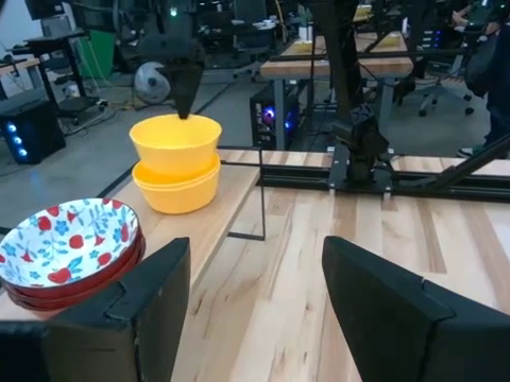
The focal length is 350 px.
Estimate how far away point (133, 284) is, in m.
0.072
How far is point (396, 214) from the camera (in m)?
0.646
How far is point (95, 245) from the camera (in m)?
0.347
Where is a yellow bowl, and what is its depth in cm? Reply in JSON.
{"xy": [180, 200], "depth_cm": 43.5}
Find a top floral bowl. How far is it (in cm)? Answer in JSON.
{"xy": [57, 253], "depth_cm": 33.7}
